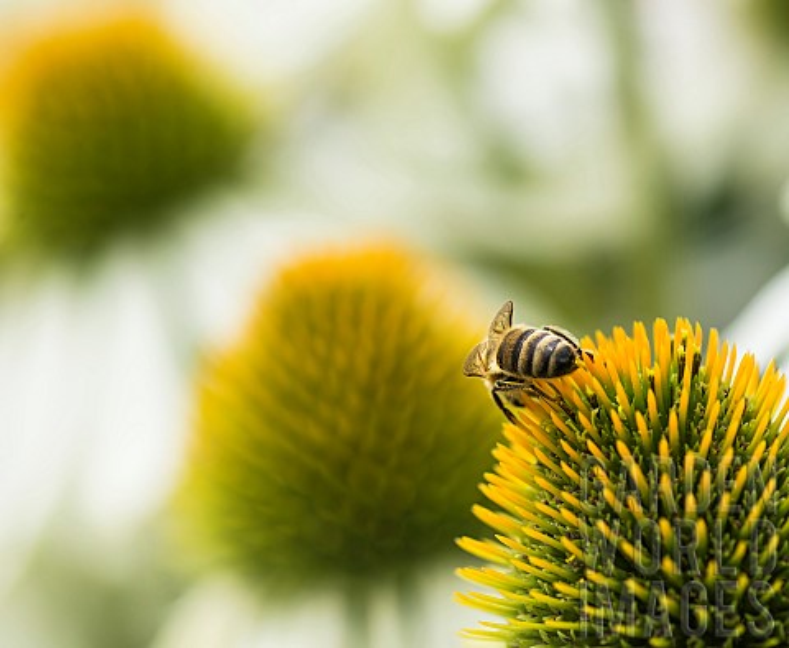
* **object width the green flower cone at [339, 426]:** 0.03m
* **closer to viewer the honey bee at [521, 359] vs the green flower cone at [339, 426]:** the honey bee
